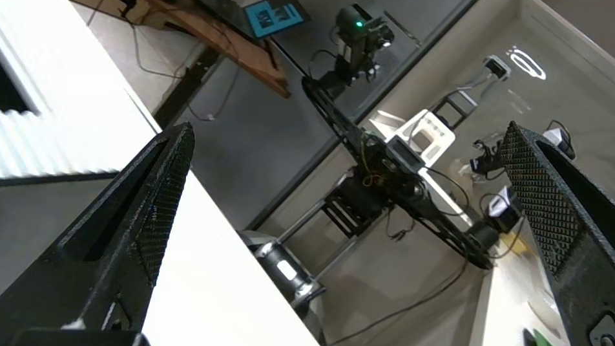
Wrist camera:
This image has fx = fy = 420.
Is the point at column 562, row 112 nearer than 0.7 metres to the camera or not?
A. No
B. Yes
A.
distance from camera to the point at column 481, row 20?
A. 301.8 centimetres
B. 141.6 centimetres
B.
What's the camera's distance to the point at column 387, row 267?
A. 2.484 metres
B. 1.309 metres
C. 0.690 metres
B.
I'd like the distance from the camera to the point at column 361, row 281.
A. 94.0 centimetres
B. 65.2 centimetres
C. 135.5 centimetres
C.
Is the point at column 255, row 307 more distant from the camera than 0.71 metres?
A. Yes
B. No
B.
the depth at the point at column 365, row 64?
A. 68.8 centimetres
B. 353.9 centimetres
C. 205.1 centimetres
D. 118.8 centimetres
D.
